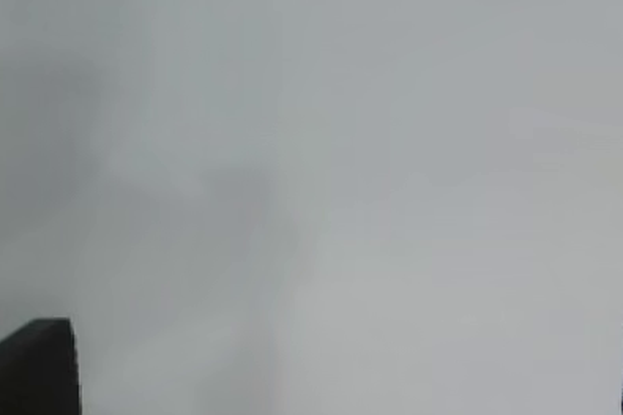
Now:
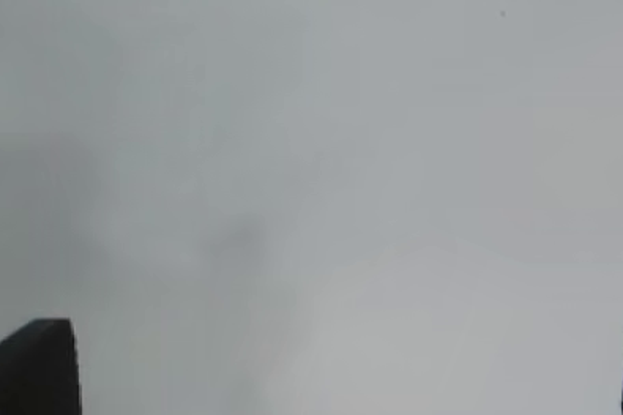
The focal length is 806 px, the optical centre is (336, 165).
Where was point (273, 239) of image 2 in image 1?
[279, 189]
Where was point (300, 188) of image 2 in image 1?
[306, 135]
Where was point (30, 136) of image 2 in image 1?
[27, 80]
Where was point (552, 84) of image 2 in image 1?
[569, 22]
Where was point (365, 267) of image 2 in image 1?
[372, 218]
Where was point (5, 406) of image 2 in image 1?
on the gripper
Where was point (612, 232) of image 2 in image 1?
out of view
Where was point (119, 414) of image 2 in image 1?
[125, 369]
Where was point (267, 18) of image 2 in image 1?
out of view
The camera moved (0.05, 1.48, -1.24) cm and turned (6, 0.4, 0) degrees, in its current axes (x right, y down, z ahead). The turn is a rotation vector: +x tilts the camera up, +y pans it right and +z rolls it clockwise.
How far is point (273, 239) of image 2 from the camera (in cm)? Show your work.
Same point in image 1: (279, 189)
Lens distortion: small
Corrected for the turn = (279, 189) rotated by (-6, -0.4, 0) degrees = (273, 274)
Parallax in y = 274 − 239 = 35 px
Pixels from centre = 274 − 165 = 109 px
Depth = (focal length × move down − pixels from centre × move ahead) ÷ parallax = (806 × 1.48 − 109 × (-1.24)) ÷ 35 = (1192.88 − (-135.16)) ÷ 35 = 1328.04 ÷ 35 = 37.9 cm
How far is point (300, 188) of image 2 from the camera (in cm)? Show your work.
Same point in image 1: (306, 135)
Lens distortion: small
Corrected for the turn = (306, 135) rotated by (-6, -0.4, 0) degrees = (300, 220)
Parallax in y = 220 − 188 = 32 px
Pixels from centre = 220 − 165 = 55 px
Depth = (focal length × move down − pixels from centre × move ahead) ÷ parallax = (806 × 1.48 − 55 × (-1.24)) ÷ 32 = (1192.88 − (-68.2)) ÷ 32 = 1261.08 ÷ 32 = 39.4 cm
